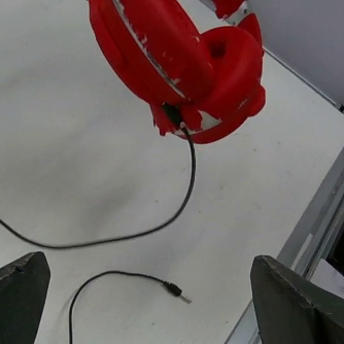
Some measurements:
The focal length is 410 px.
What is the forward (approach-axis) distance from the jaw tips to the rail at [316, 237]?
Counting only the direction the gripper points, the rail at [316, 237] is ahead of the jaw tips by 9.4 in.
Please report the left/right offset of the rail at [316, 237] from the gripper.
The horizontal offset in the image from the tool tip to the rail at [316, 237] is 8.2 in right.
How far do I shift left or right to line up with the headphones at [180, 49]?
Centering the tool tip on the headphones at [180, 49] calls for a sideways translation of 0.6 in right.
Along the approach direction, how far must the gripper still advance to reach the headphones at [180, 49]?
Along the gripper's pointing direction, the headphones at [180, 49] lies ahead of the fingertips by 5.6 in.
